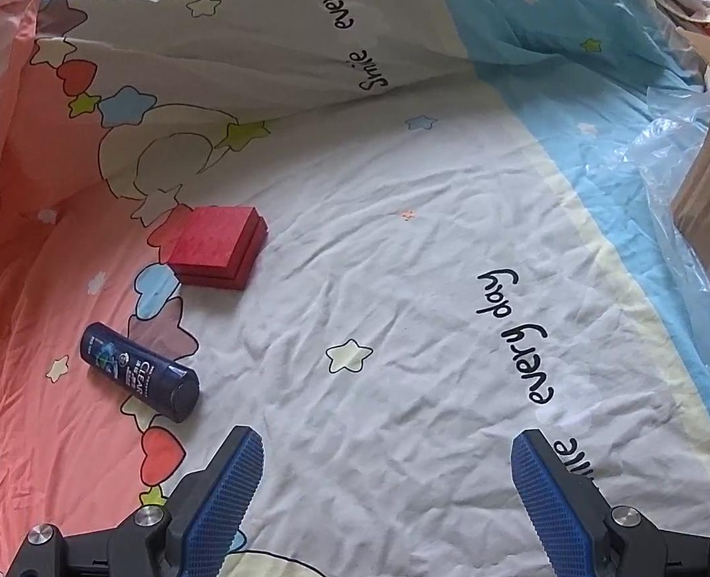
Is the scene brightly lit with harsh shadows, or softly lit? Softly lit, with no harsh shadows.
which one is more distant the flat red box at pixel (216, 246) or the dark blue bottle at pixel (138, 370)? The flat red box.
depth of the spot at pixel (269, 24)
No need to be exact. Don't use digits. Thirty-five centimetres.
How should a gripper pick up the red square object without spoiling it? Grip it gently by its opposite sides and keep it level, so the lid doesn't come off or get crushed.
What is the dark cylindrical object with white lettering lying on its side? It is a dark blue bottle labelled CLEAR.
